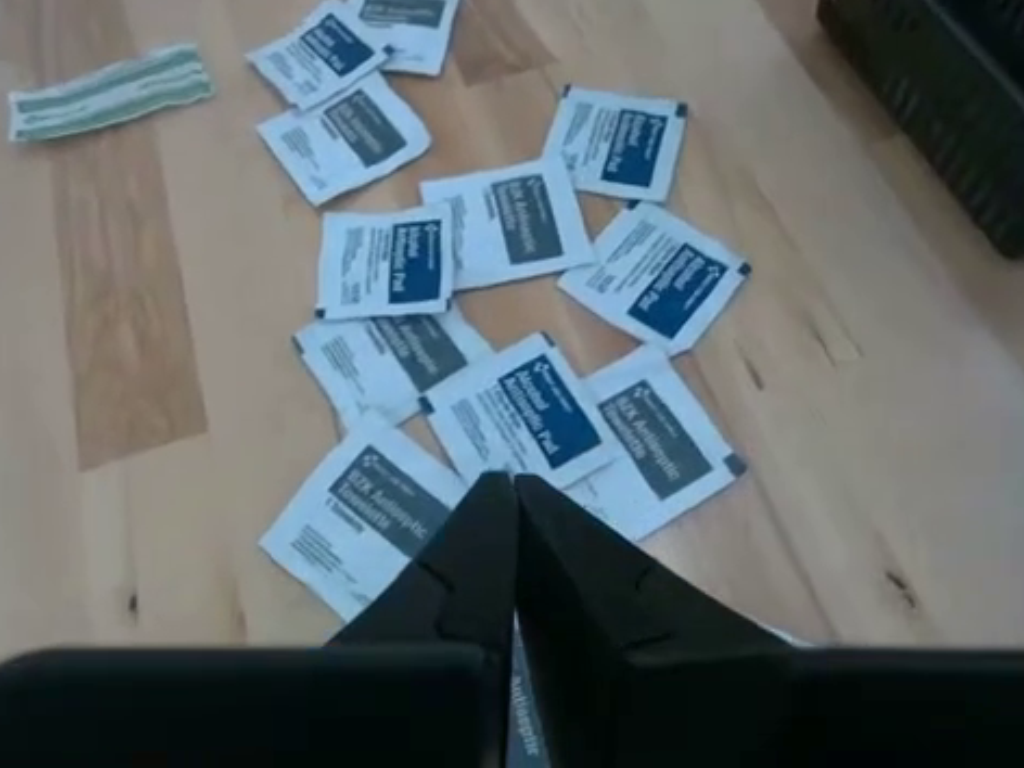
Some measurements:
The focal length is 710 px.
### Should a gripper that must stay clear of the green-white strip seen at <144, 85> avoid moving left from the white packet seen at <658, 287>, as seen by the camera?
Yes

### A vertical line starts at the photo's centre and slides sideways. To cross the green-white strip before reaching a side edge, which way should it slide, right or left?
Left

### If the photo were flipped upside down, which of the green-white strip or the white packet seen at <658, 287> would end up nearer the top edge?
The white packet

